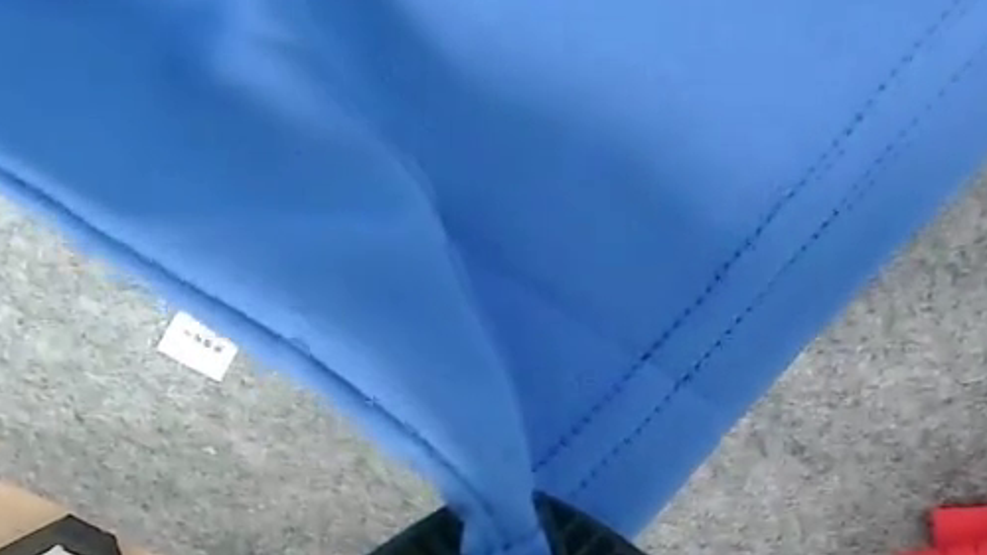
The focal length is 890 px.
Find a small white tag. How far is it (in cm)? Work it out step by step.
Position in the image: (192, 344)
Edges: (168, 330), (230, 364)
Apparent span = sqrt((230 - 168)^2 + (364 - 330)^2) = 71 px
True span: about 1.5 cm
Distance from the camera = focal length * true span / apparent span = 890 * 1.5 / 71 = 18.8 cm
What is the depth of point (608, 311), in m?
0.161
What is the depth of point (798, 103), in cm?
14.8
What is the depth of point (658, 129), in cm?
15.2
